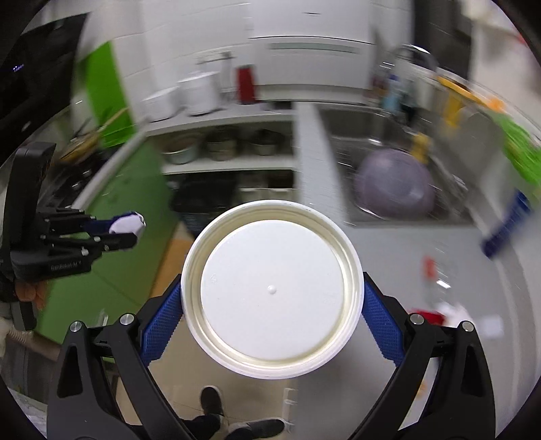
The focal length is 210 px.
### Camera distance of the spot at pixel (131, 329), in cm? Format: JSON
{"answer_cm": 6.1}

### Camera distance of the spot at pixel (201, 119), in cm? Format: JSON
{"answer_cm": 99.9}

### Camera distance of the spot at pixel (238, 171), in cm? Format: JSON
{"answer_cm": 135.5}

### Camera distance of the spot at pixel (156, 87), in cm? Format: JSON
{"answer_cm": 112.2}

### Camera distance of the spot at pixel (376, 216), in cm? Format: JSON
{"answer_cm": 39.2}

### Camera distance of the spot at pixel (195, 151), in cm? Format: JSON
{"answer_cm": 132.8}

